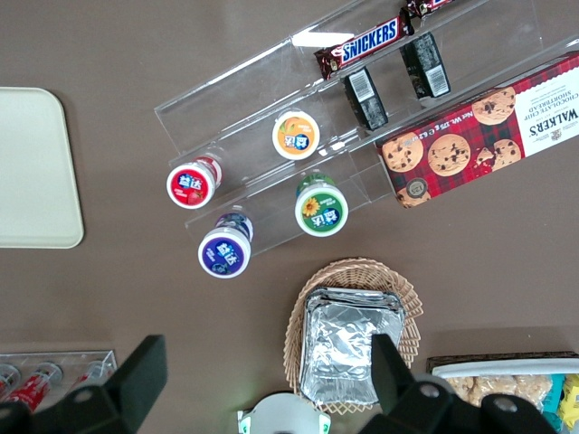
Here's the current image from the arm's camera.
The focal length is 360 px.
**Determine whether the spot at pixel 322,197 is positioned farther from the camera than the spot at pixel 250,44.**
No.

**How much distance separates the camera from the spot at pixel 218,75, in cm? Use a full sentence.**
Measured from the camera, the spot at pixel 218,75 is 52.7 cm away.

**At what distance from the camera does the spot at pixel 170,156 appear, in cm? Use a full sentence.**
Measured from the camera, the spot at pixel 170,156 is 56.3 cm away.

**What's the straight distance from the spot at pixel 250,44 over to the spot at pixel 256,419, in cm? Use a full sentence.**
distance from the spot at pixel 250,44 to the spot at pixel 256,419 is roughly 63.0 cm

